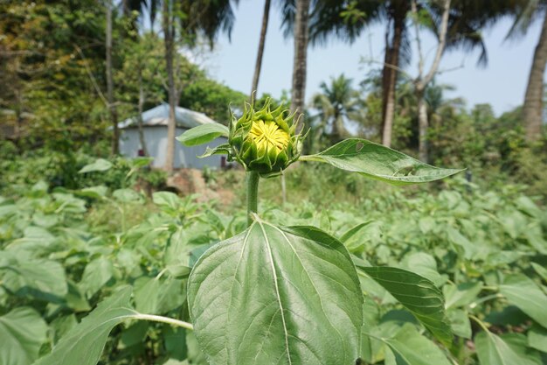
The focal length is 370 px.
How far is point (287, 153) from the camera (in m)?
0.345
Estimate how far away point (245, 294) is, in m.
0.330
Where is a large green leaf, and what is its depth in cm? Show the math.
Pixel: (379, 163)
Endpoints: (302, 156), (461, 170)
Size in the image = √((461 - 302)² + (170 - 156)²) = 160 px
True size ≈ 14.6 cm
Distance from the camera = focal length · true size / size in the image = 370 · 14.6 / 160 = 33.8 cm
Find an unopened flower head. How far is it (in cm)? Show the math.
Pixel: (265, 139)
Endpoints: (231, 116), (295, 159)
Size in the image = √((295 - 231)² + (159 - 116)²) = 77 px
True size ≈ 7.1 cm
Distance from the camera = focal length · true size / size in the image = 370 · 7.1 / 77 = 34.1 cm
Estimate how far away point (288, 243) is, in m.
0.337
